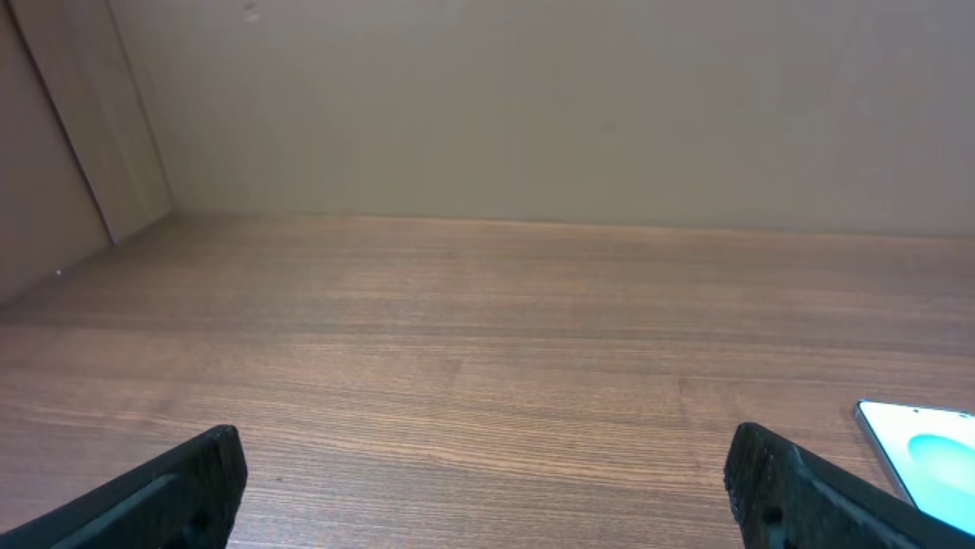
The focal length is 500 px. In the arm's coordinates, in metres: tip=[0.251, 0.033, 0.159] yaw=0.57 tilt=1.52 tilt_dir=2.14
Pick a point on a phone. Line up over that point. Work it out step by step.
Phone: pixel (922, 436)
Spot straight below the gripper: below the picture
Error right in the picture ~ 0.273 m
Error up in the picture ~ 0.154 m
Picture right, in the arm's axes = (cos(yaw), sin(yaw)) = (cos(0.57), sin(0.57)) = (0.842, 0.540)
Picture up, in the arm's axes = (-sin(yaw), cos(yaw)) = (-0.540, 0.842)
Move = error right * picture right + error up * picture up = 0.273 * (0.842, 0.540) + 0.154 * (-0.540, 0.842) = (0.147, 0.277) m
New position = tip + move = (0.251, 0.033) + (0.147, 0.277) = (0.398, 0.310) m
Distance to move = sqrt(0.147**2 + 0.277**2) = 0.314 m
Lined up to begin with (within 0.02 m)? 0.314 >= 0.02, so no
